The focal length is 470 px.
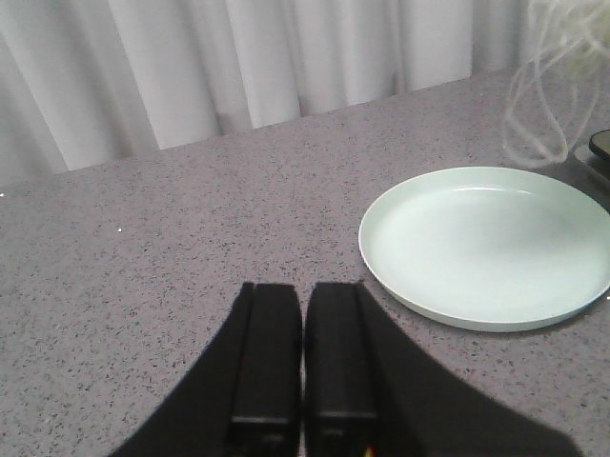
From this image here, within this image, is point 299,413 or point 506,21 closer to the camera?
point 299,413

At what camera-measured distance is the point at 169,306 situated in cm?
37.7

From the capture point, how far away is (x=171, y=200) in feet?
1.698

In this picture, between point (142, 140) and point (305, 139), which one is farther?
point (142, 140)

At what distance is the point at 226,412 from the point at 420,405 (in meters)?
0.028

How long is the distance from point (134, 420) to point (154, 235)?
20.5cm

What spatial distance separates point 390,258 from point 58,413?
0.841ft

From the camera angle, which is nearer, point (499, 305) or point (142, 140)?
point (499, 305)

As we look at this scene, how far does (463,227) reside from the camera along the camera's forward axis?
39.0 cm

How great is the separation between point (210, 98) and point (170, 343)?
0.394 metres

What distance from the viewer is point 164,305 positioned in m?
0.378

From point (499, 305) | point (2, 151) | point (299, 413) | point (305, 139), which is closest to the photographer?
point (299, 413)

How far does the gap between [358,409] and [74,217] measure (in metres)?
0.520

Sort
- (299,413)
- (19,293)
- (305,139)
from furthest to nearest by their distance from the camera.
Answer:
(305,139) → (19,293) → (299,413)

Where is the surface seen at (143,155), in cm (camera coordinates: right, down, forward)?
(-21.8, -7.0, 62.9)

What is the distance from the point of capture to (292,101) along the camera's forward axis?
0.649 metres

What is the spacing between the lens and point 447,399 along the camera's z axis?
0.226 feet

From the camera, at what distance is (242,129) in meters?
0.686

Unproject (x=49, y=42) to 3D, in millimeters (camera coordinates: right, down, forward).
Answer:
(-302, -194, 554)

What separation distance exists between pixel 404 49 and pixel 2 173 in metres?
0.580

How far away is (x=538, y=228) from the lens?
372 mm

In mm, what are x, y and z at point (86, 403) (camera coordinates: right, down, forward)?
(-146, 130, 313)

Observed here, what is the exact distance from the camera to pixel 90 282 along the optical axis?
0.421 m
